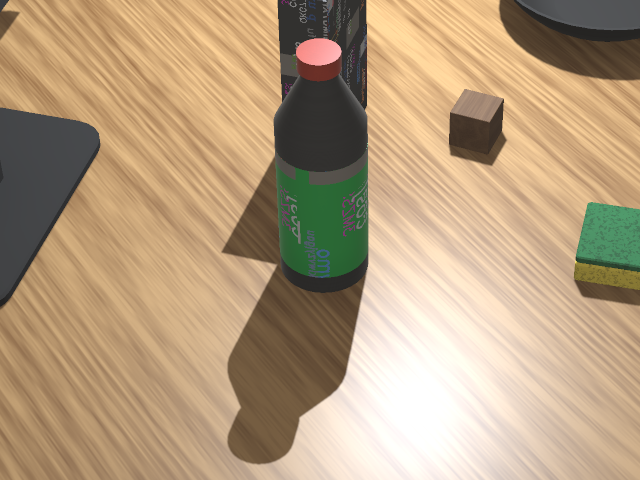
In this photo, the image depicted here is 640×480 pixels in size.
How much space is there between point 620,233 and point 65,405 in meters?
0.413

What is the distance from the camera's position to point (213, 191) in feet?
4.492

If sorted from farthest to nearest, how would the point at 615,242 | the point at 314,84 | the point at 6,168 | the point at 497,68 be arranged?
the point at 497,68, the point at 6,168, the point at 615,242, the point at 314,84

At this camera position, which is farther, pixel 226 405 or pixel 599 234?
pixel 599 234

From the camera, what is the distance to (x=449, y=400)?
3.950ft

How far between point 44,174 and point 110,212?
0.209ft

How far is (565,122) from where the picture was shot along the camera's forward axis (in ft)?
4.666

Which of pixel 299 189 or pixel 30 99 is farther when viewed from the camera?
pixel 30 99

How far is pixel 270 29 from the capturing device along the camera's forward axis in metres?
1.524

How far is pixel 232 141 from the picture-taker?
1.414 meters

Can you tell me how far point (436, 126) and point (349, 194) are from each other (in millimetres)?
214

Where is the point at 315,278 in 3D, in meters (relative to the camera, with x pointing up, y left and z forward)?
(-0.027, 0.003, 1.275)

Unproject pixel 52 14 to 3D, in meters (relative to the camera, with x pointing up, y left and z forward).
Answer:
(0.195, 0.232, 1.548)

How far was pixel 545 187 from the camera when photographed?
136.4 centimetres

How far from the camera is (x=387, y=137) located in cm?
141.3

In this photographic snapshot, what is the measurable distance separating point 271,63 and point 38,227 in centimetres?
27.1

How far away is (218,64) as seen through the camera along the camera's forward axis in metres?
1.489
